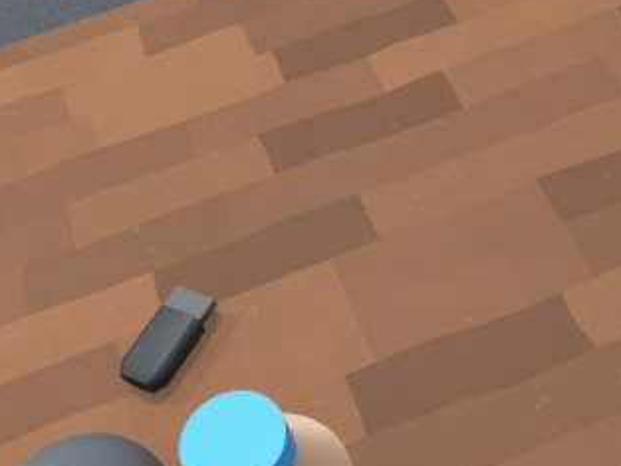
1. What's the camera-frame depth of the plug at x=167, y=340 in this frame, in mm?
421 mm
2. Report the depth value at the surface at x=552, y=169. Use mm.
450 mm
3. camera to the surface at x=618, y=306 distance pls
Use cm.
39.4 cm
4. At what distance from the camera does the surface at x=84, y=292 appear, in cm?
46.7 cm
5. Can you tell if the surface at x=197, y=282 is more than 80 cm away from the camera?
Nope
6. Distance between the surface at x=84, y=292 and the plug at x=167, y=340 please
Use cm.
6.8 cm
